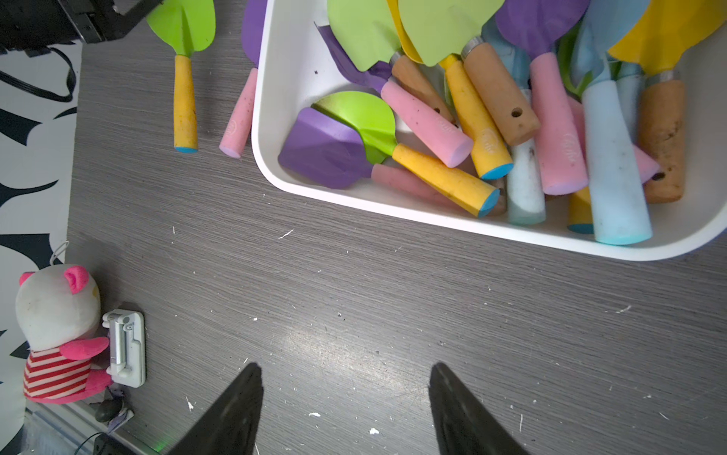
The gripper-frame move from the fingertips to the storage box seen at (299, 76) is 56 millimeters to the left, 102 millimeters up and 244 millimeters forward.
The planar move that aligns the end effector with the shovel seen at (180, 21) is 196 millimeters to the left and 157 millimeters up.
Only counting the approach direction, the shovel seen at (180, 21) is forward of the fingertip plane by 293 millimeters.
